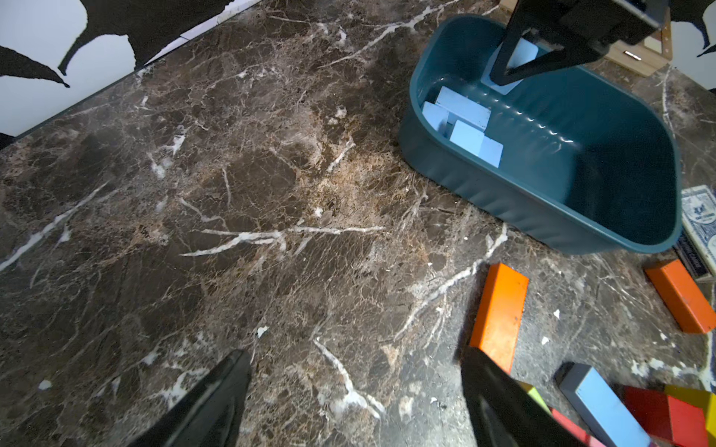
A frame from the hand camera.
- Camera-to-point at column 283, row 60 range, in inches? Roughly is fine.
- Around 11 inches
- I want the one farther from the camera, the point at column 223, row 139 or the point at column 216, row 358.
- The point at column 223, row 139
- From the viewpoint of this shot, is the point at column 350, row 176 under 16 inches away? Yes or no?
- Yes
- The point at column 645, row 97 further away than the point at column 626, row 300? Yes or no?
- Yes
